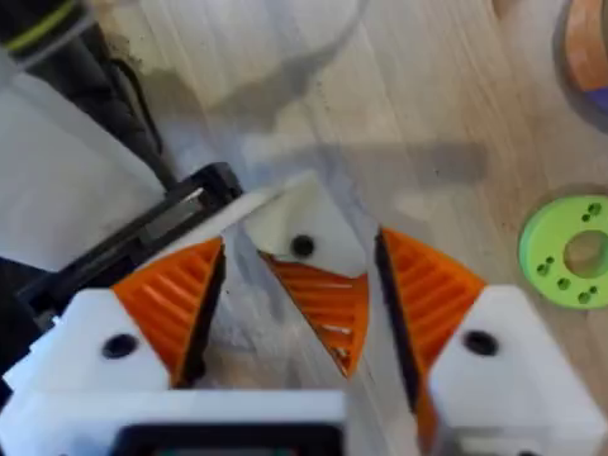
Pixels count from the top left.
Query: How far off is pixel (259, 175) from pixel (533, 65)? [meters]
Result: Somewhere around 0.225 m.
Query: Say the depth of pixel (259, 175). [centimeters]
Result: 38.0 cm.
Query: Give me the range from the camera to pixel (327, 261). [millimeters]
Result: Pixel (327, 261) sits about 207 mm away.
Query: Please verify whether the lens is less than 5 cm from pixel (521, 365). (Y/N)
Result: N
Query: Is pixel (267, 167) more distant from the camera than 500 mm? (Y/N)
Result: N
